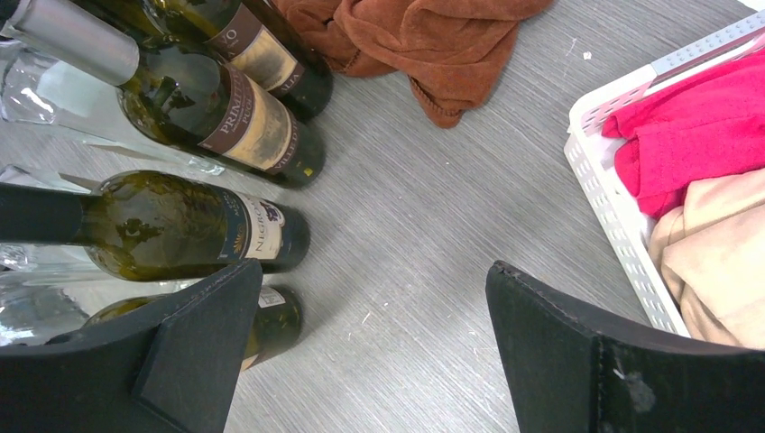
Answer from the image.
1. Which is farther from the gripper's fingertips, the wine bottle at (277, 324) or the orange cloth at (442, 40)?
the orange cloth
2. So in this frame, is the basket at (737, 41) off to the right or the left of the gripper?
right
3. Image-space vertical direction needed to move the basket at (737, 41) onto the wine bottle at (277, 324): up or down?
down
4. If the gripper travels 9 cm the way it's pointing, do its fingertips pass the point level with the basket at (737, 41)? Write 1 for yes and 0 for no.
0
